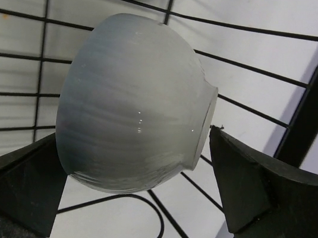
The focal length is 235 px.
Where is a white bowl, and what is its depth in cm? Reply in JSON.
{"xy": [133, 105], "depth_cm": 9.2}
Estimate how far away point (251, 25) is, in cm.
30.8
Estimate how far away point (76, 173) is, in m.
0.099
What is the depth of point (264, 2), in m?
0.306
